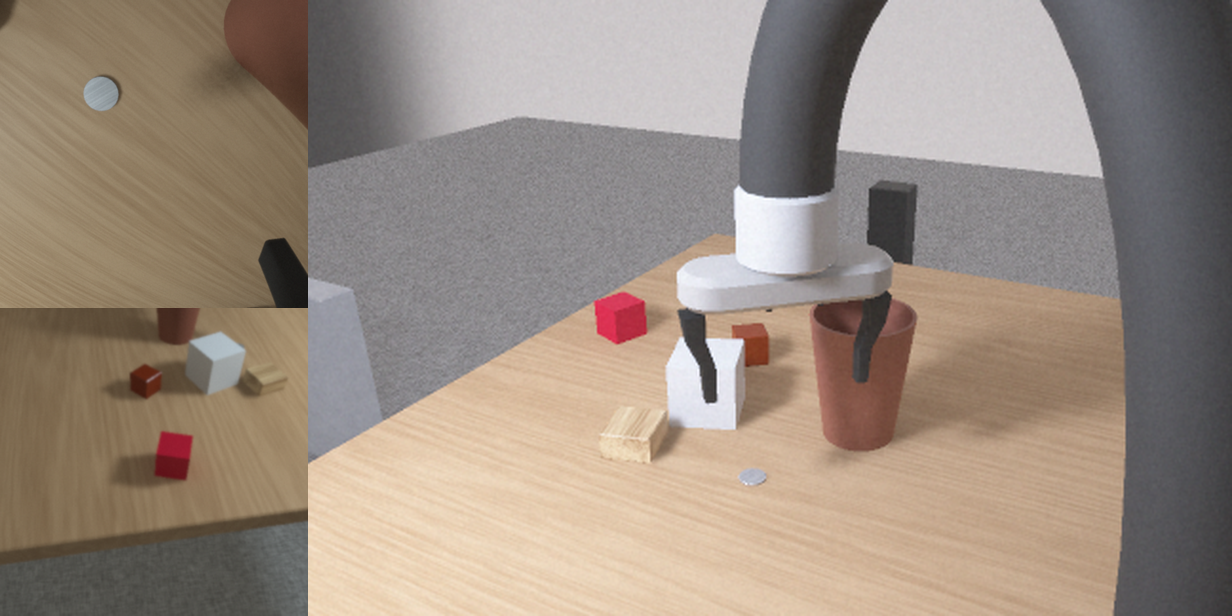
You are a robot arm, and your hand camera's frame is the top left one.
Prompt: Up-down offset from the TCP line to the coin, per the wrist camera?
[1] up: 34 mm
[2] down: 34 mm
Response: 1

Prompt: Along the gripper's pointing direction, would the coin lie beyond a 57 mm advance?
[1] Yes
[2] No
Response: 1

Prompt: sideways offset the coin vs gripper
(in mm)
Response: left: 18 mm

